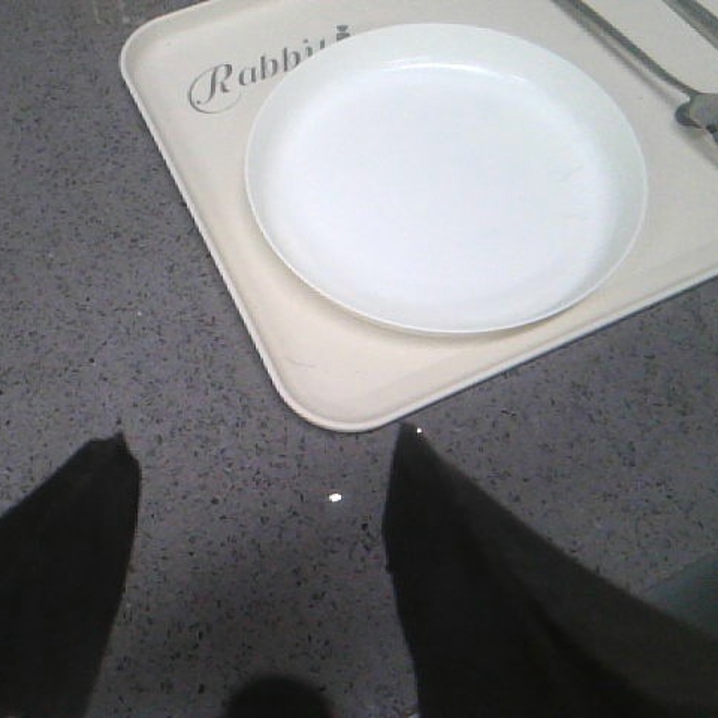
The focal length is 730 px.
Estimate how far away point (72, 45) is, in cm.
42.6
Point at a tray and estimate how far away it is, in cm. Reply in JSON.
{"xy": [202, 66], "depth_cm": 41.0}
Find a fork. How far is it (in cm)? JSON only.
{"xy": [706, 111], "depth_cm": 37.3}
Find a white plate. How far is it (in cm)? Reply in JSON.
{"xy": [448, 178], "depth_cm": 36.2}
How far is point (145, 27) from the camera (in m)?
0.412
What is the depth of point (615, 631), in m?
0.070
